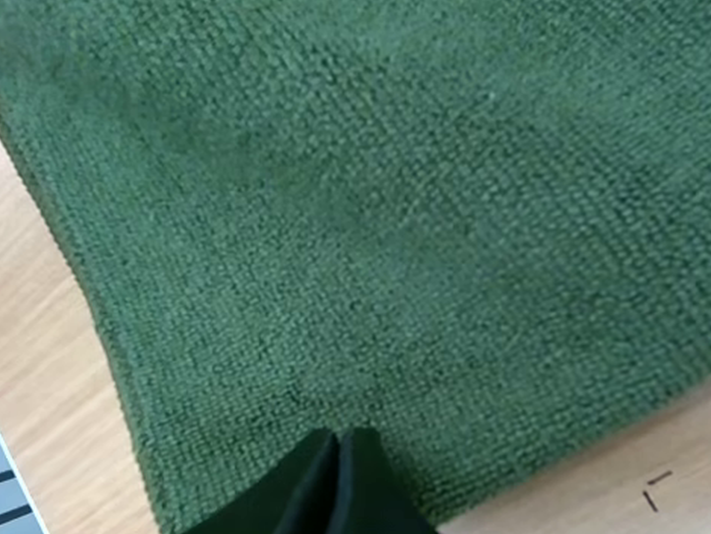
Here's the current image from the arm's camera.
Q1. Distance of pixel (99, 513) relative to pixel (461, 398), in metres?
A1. From pixel (461, 398) to pixel (99, 513) it is 0.107 m.

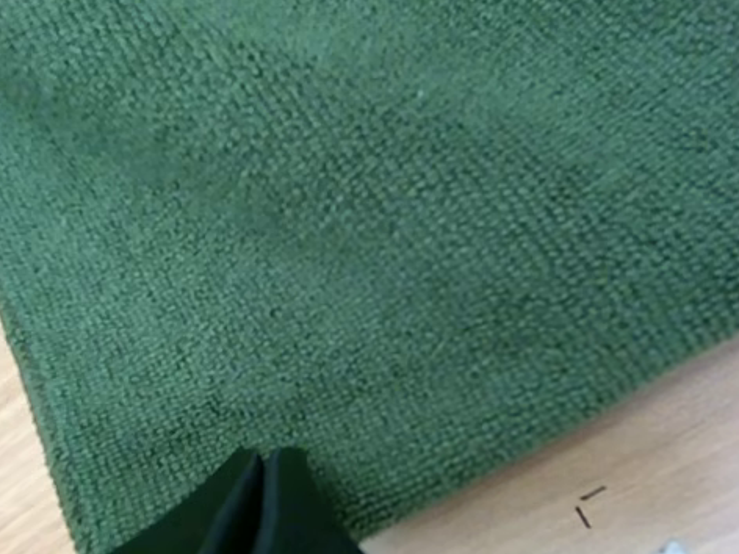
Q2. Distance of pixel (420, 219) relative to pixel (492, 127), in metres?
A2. From pixel (492, 127) to pixel (420, 219) it is 0.020 m.

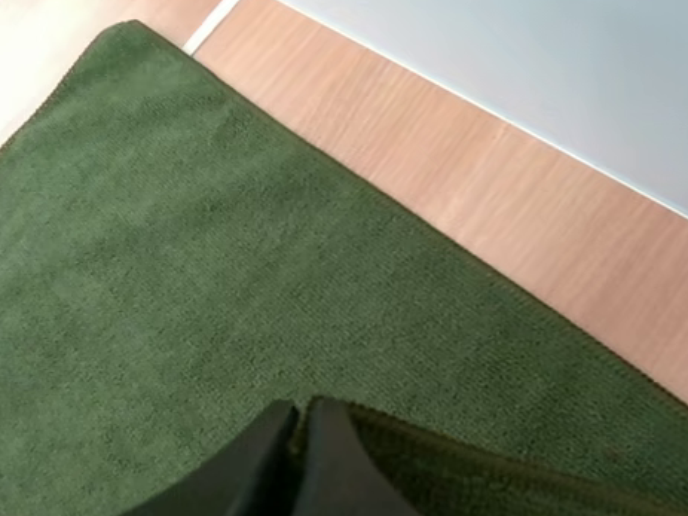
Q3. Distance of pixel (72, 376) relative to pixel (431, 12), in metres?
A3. From pixel (431, 12) to pixel (72, 376) it is 0.252 m.

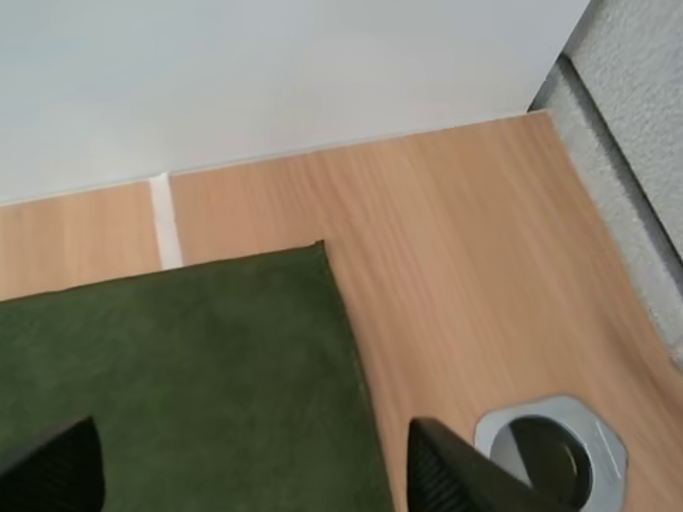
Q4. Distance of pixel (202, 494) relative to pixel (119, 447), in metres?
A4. From pixel (119, 447) to pixel (202, 494) it is 0.048 m.

